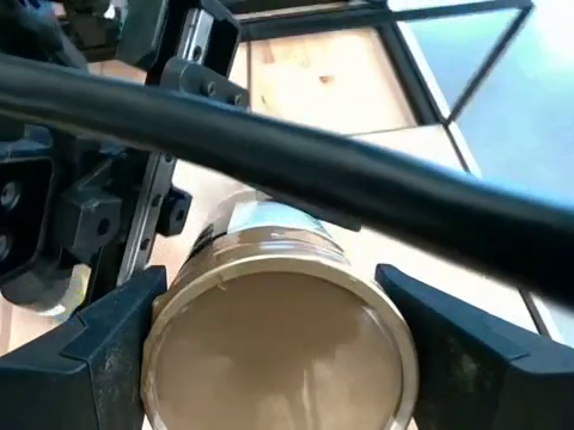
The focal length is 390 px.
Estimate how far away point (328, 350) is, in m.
0.082
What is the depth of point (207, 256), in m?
0.091
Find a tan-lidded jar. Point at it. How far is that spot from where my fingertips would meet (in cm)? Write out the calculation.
Where the fingertips would meet: pixel (270, 284), depth ≈ 10.9 cm
Tan-lidded jar: pixel (281, 354), depth ≈ 8.3 cm
Forward = object depth - fingertip depth = 8.3 - 10.9 = -2.6 cm
Right of the fingertips ≈ 0.0 cm
Down from the fingertips ≈ 1.1 cm
Distance = sqrt(forward^2 + right^2 + down^2) = sqrt((-2.6)^2 + 0.0^2 + 1.1^2) = 2.8 cm
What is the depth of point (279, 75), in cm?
47.4
